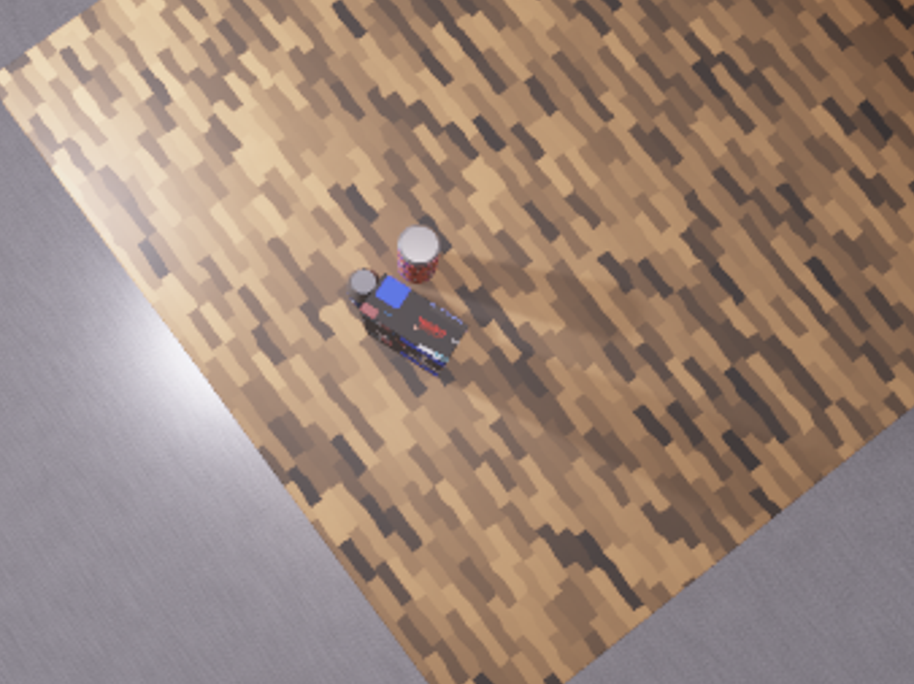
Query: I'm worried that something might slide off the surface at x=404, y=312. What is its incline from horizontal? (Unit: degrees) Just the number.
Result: 0
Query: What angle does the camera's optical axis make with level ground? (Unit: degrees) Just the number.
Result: 83
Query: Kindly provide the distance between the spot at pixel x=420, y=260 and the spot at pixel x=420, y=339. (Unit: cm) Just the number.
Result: 13.6
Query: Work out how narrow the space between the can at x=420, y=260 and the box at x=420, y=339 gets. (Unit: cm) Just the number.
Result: 3.8
